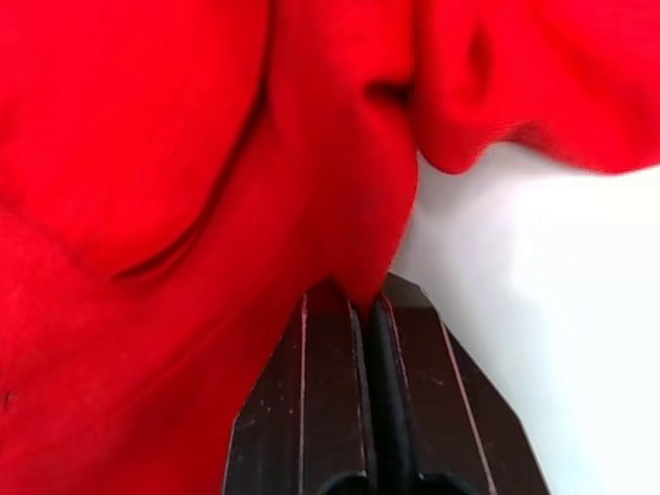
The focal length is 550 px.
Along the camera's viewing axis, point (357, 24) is 7.7 centimeters out.
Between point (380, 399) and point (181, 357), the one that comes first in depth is point (380, 399).
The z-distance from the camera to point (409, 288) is 8.1 centimeters.
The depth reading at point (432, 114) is 8.1 centimeters.
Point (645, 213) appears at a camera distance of 8.6 centimeters.
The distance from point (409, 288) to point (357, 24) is 3.9 centimeters.
